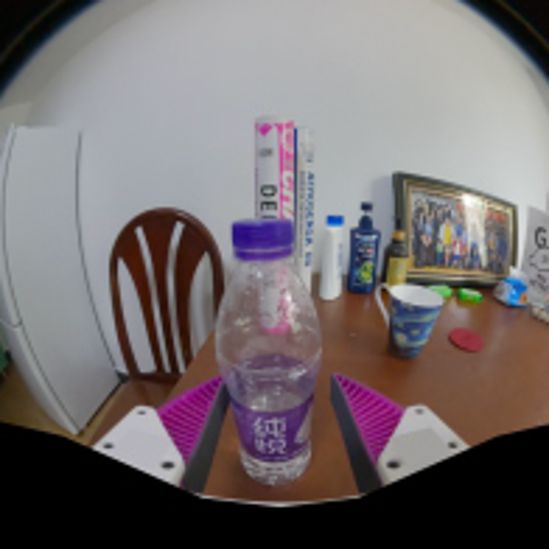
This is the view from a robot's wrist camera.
Operator: Does the photo show a wooden chair? True or false?
Robot: true
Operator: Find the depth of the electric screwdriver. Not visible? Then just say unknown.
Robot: unknown
Operator: Find a blue-and-white mug. Give the pixel, then the depth in inches. Not visible? Then just say unknown.
Robot: <415, 317>, 12.2 inches
